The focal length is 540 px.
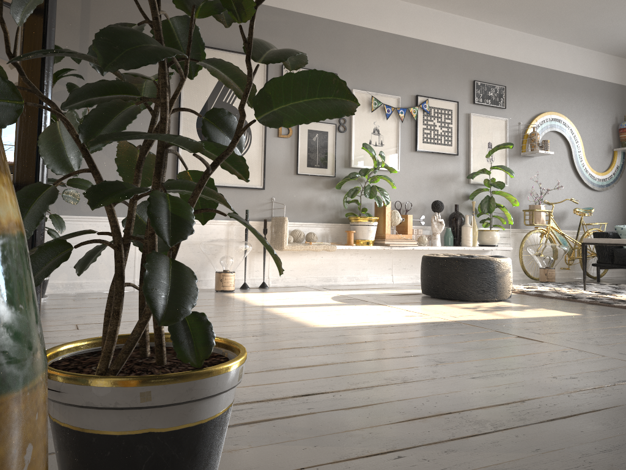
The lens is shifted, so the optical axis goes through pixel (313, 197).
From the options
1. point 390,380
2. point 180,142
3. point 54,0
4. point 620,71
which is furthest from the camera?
point 620,71

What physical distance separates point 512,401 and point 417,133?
4.34 metres

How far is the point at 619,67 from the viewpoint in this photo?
24.4 ft

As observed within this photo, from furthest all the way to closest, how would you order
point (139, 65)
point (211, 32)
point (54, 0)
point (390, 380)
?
1. point (211, 32)
2. point (390, 380)
3. point (54, 0)
4. point (139, 65)

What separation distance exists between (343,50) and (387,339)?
3.56 meters

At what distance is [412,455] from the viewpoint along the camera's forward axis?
1.27 meters

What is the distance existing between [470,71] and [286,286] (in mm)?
3287

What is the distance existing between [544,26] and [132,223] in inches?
258

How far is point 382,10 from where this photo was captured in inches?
224

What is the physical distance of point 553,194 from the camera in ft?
22.1

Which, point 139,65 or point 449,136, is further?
point 449,136

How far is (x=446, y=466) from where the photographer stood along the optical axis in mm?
1206

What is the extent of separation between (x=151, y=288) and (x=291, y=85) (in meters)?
0.42

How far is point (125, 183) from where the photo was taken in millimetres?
893

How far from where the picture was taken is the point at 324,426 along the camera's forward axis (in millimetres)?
1446

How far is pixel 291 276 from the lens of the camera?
5.06m

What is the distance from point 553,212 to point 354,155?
2.95m

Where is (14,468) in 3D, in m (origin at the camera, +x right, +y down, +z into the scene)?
(-0.17, 0.15, 0.30)

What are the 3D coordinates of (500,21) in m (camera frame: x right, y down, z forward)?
(2.19, -2.05, 6.30)

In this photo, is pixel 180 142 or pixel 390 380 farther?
pixel 390 380

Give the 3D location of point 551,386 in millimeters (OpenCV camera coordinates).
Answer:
(816, 645, 1853)

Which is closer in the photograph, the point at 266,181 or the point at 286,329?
the point at 286,329

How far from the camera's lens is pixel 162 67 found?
97 cm
